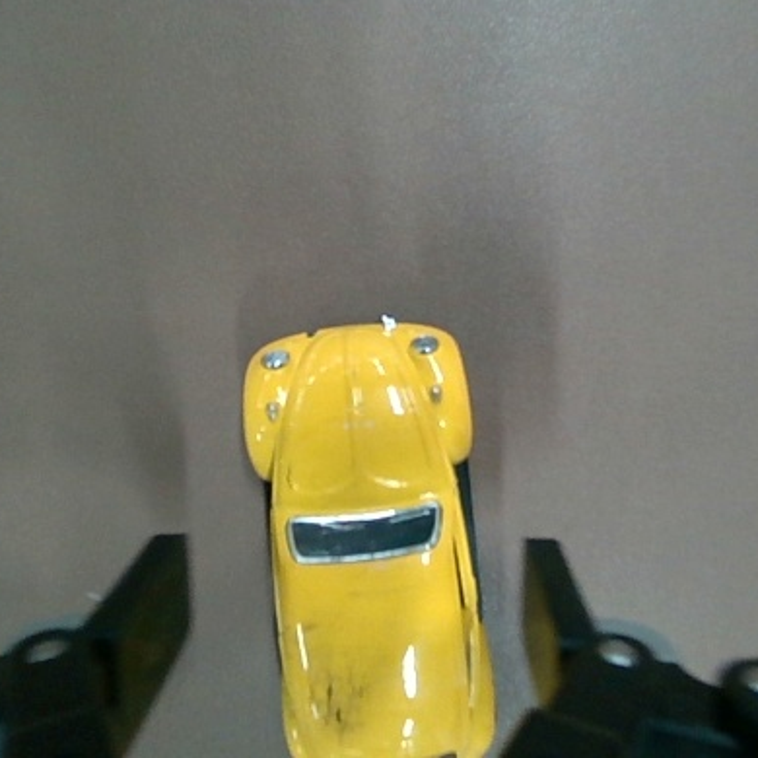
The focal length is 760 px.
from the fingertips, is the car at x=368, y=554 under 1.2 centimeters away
no
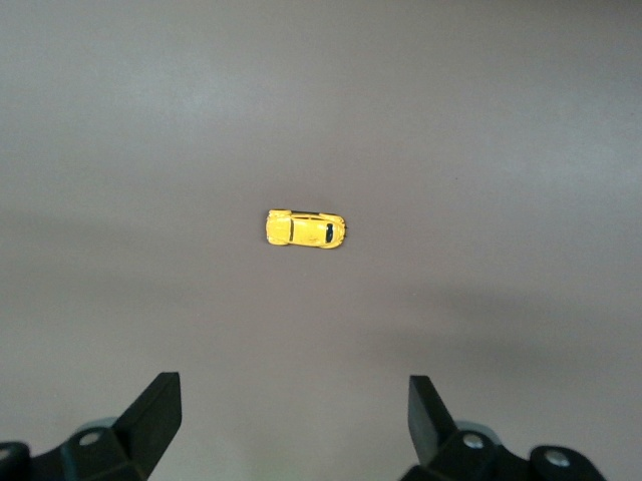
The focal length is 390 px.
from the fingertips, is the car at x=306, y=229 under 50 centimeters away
yes
